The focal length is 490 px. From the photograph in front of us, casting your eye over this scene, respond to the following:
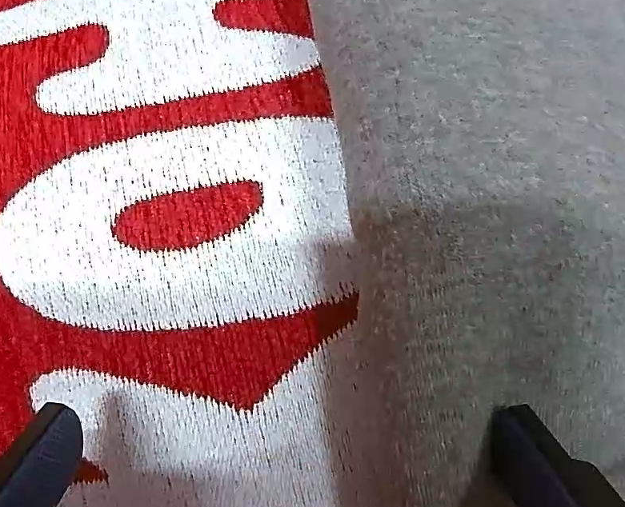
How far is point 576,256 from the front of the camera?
0.12 m

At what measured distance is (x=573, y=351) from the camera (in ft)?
0.38

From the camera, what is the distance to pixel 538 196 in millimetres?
122

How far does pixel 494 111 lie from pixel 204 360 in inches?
4.37

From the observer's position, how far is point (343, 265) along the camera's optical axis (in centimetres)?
15.4

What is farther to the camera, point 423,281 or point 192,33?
point 192,33

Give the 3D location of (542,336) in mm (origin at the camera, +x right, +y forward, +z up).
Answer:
(59, 115, -21)

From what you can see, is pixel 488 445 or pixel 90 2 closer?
pixel 488 445

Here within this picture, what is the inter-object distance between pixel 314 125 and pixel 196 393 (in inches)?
3.80

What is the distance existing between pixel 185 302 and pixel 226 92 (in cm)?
7.7

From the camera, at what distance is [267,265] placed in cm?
15.1

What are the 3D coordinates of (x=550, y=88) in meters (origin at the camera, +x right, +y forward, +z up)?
(0.076, 0.137, 0.052)

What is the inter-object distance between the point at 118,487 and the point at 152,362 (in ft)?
0.13

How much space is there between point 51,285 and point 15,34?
113mm

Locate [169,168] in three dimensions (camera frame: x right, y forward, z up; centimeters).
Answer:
(-4.7, 15.5, 2.8)

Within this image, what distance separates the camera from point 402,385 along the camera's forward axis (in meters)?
0.12

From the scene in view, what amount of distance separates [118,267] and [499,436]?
118 millimetres

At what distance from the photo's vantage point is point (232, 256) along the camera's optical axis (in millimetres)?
151

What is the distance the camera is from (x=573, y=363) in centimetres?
11.6

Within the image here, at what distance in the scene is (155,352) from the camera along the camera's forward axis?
13.9cm
